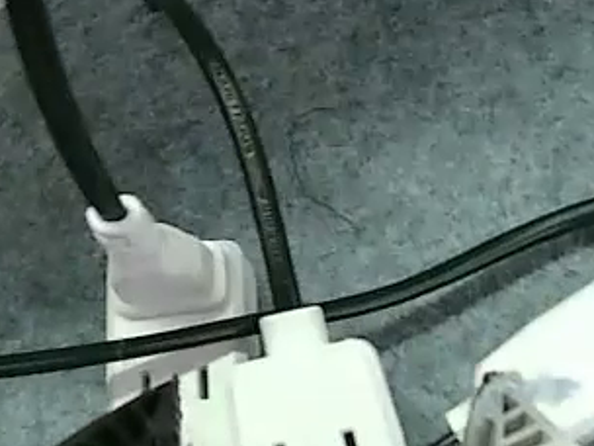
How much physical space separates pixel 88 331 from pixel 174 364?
0.126ft

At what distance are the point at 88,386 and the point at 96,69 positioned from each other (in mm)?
88

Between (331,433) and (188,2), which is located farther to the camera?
(188,2)

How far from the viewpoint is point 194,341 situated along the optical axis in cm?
17.0

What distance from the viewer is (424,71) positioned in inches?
8.64

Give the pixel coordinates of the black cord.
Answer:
[479,255]

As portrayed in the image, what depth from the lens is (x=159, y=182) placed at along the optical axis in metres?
0.217

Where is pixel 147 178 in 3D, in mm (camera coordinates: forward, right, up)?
(218, -37, 11)

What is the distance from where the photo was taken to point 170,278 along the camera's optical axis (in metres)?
0.165

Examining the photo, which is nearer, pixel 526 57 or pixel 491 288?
pixel 491 288

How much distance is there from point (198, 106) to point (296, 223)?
0.043m

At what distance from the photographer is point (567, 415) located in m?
0.154

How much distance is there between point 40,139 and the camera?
0.751ft

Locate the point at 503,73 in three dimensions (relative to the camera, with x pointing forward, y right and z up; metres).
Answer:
(0.216, 0.048, 0.035)

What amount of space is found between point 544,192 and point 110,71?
0.114 m

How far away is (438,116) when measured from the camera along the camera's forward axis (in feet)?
0.701

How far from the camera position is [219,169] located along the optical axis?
0.709 ft
